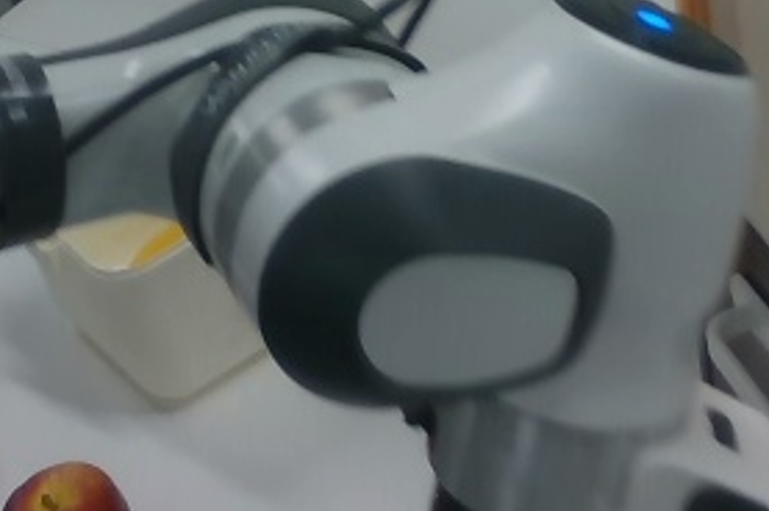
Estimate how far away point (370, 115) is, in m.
0.518
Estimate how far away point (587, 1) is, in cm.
54.2
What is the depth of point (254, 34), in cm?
58.1
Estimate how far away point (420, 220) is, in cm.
49.2
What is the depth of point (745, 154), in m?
0.537
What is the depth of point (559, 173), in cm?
51.6
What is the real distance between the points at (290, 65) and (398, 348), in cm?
10.5
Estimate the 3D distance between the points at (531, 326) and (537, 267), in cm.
2.1
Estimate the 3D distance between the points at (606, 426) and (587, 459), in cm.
1.3
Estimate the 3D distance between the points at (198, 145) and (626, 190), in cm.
14.1
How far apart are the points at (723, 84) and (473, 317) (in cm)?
10.8
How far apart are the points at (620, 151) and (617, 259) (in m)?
0.037
